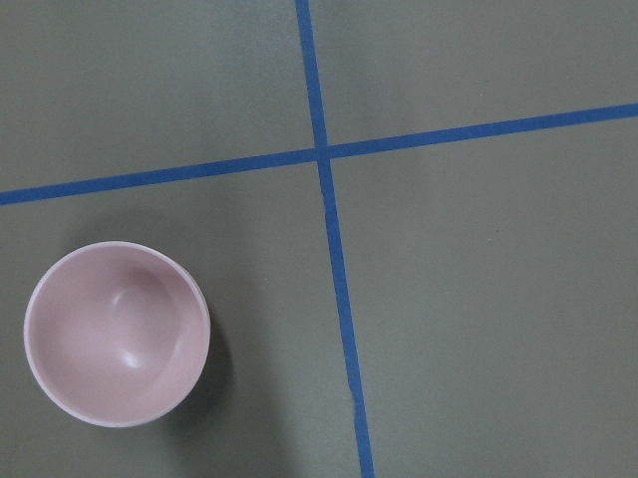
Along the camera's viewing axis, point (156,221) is 36 cm out.
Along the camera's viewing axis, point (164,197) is 36 cm out.
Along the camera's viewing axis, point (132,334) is 35 cm out.
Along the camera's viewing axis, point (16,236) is 36 cm out.
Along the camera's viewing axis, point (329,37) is 36 cm out.
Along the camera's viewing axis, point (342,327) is 36 cm out.
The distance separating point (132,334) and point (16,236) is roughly 12 cm.
